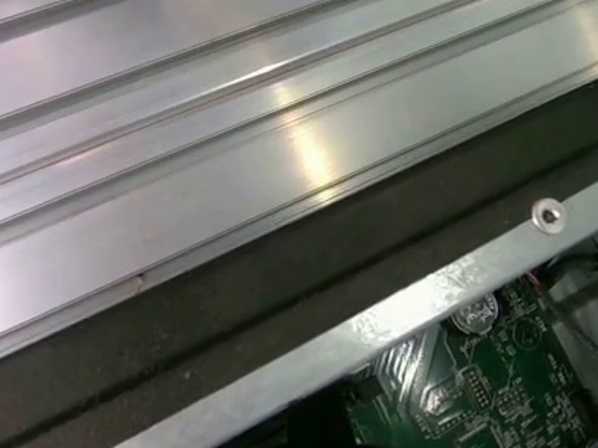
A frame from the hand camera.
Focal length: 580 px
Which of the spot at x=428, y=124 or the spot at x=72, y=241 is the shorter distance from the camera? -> The nearer one is the spot at x=72, y=241.
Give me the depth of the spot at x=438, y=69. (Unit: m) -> The depth is 0.271 metres.
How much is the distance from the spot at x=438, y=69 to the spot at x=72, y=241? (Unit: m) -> Close to 0.179 metres.
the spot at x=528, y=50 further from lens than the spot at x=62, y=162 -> Yep
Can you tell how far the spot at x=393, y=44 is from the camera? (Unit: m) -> Approximately 0.269 metres.
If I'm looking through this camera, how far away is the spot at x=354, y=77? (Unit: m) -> Somewhere near 0.260 metres.
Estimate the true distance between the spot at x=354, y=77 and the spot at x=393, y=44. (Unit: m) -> Around 0.027 metres.
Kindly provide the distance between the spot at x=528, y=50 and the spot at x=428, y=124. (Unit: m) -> I get 0.070 metres.
